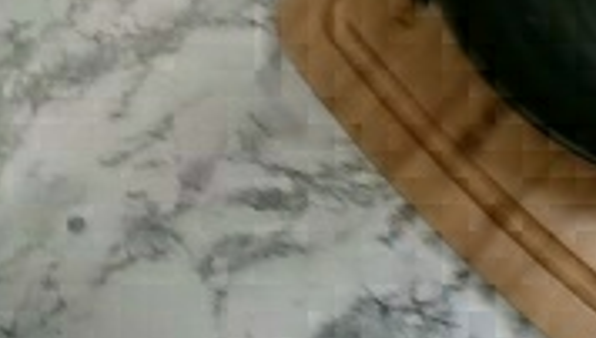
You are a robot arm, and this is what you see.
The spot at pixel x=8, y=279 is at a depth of 37.5 centimeters.
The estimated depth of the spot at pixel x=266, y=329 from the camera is 35.1 centimeters.
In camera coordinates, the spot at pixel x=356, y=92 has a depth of 33.9 centimeters.
